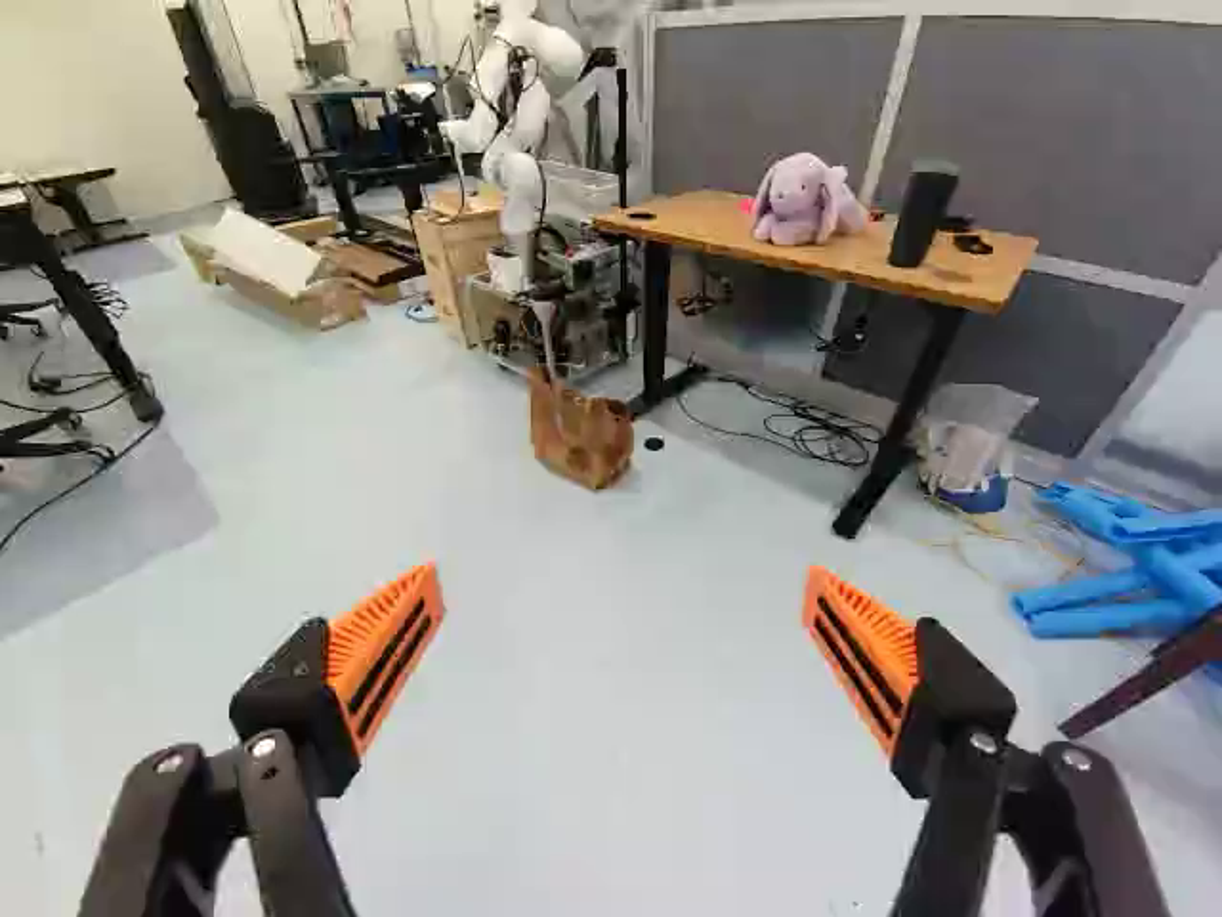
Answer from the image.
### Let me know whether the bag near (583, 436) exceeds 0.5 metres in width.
no

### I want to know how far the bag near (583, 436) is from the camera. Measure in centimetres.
Roughly 140.3 centimetres from the viewpoint.

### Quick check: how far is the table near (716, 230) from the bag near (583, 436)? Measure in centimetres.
67.8 centimetres or so.

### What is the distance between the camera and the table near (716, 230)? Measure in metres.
Looks like 1.212 metres.

